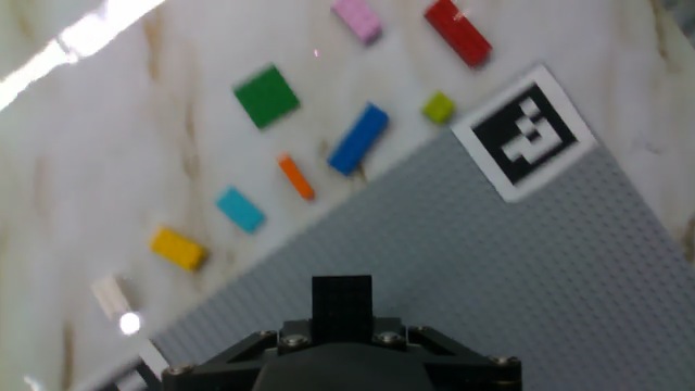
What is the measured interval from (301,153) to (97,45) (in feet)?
0.48

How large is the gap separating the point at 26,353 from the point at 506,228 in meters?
0.33

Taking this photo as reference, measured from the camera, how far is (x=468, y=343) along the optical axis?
0.33 m

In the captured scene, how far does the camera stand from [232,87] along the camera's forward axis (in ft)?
1.04

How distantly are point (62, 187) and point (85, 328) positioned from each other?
3.69 inches

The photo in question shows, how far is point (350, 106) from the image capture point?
1.046 ft

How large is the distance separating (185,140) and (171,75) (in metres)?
0.04

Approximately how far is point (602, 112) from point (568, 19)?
2.52 inches

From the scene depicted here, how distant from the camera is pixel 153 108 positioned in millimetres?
317

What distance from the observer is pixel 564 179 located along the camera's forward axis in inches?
12.61

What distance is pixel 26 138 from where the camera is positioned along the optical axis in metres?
0.32

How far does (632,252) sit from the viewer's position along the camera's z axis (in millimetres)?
325

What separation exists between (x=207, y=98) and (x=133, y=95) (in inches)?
1.88

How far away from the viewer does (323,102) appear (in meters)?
0.32

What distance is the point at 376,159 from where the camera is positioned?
0.32 m

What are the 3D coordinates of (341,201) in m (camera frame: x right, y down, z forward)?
(-0.006, 0.007, 0.322)

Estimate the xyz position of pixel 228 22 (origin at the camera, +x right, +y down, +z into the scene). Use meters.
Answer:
(-0.078, -0.108, 0.315)

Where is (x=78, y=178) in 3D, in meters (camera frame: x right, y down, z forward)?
(-0.176, -0.008, 0.319)
